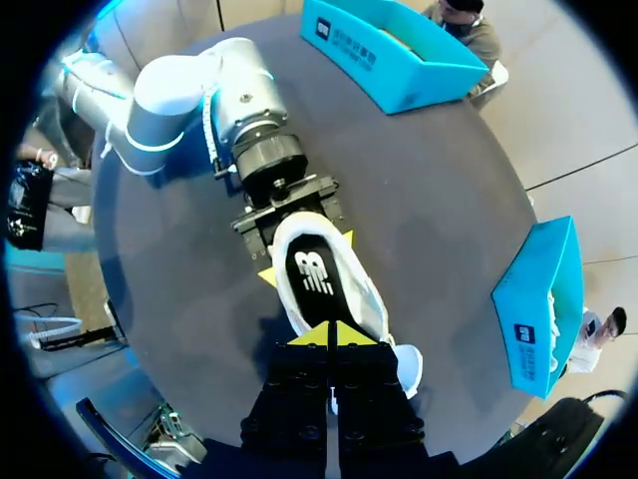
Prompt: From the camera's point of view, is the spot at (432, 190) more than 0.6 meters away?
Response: nope

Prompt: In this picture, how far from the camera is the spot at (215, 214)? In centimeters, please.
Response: 27.1 centimeters

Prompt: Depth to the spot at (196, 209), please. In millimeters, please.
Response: 266 millimeters

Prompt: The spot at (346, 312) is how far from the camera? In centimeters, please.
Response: 24.3 centimeters

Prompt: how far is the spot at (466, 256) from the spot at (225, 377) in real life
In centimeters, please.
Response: 45.3 centimeters

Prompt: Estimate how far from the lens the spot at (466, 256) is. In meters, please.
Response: 0.328 meters

